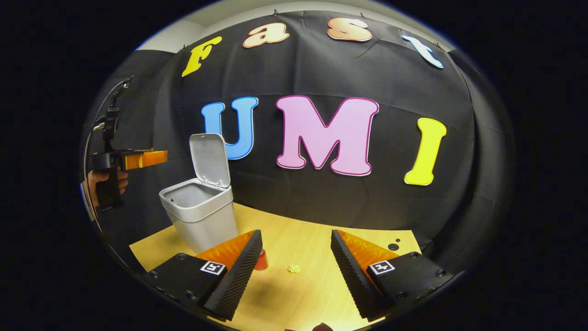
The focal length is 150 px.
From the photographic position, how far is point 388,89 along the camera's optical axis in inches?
14.36

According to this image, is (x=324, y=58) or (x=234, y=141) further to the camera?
(x=234, y=141)

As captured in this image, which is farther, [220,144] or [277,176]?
[277,176]

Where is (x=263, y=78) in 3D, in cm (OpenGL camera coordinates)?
(-12.4, 39.7, -46.4)

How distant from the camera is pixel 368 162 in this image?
1.590 feet

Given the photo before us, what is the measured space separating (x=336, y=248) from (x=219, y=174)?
1.436ft

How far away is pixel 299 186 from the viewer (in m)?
0.607

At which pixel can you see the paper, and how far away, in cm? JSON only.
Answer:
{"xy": [294, 268], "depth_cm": 39.3}

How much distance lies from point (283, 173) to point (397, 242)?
2.130ft

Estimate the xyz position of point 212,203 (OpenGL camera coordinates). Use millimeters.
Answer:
(-220, -104, -335)

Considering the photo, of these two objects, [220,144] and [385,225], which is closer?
[220,144]

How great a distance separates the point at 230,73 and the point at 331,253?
0.947 meters

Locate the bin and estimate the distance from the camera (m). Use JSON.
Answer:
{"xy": [202, 216], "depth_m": 0.303}

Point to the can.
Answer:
(260, 260)

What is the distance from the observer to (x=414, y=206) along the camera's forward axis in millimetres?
502

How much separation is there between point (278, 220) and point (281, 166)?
1.052 ft

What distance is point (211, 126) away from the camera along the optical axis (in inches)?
22.97

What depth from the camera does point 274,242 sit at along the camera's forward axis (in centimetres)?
52.8

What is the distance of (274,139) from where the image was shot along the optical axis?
1.798ft

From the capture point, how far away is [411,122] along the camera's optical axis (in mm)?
382
